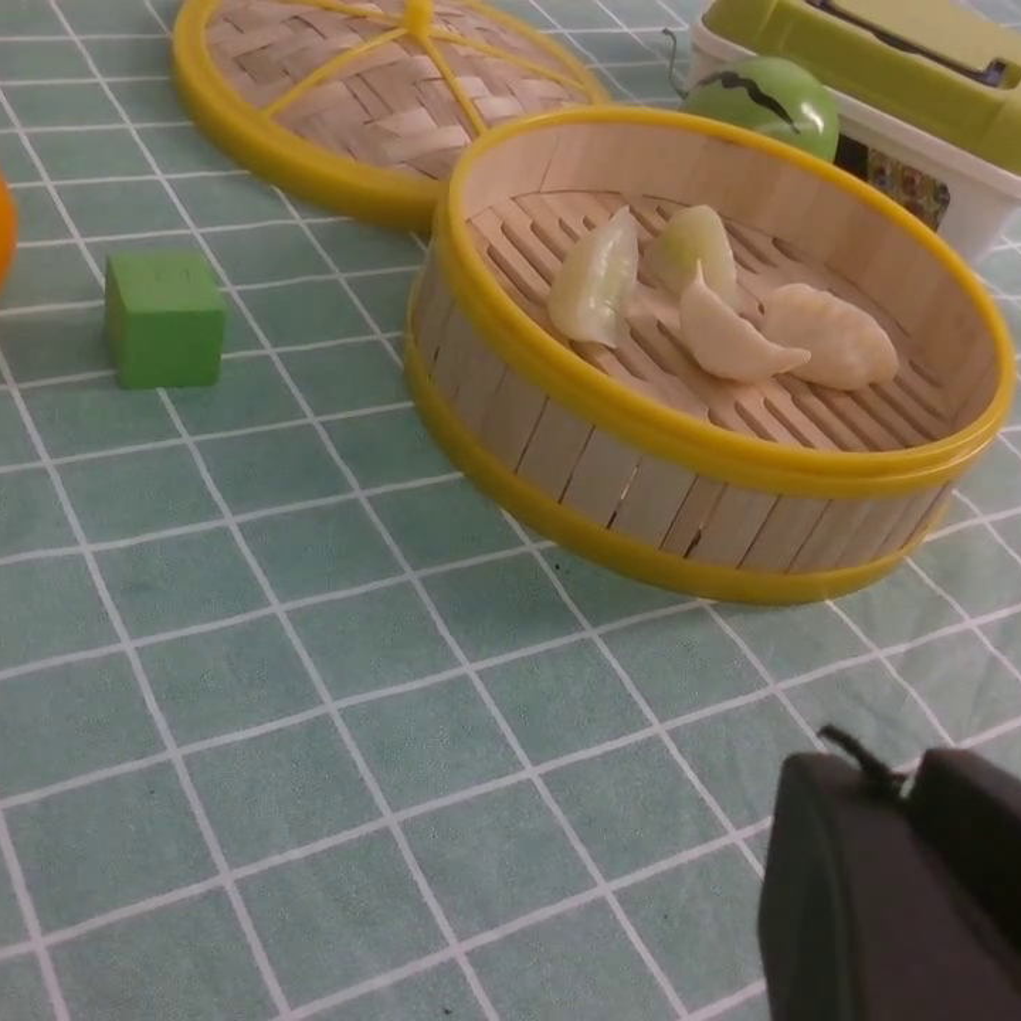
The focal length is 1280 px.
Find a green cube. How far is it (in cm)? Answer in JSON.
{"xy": [163, 302], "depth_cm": 45.4}
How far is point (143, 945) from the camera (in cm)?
32.4
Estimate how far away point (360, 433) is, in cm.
48.7
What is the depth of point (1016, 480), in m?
0.578
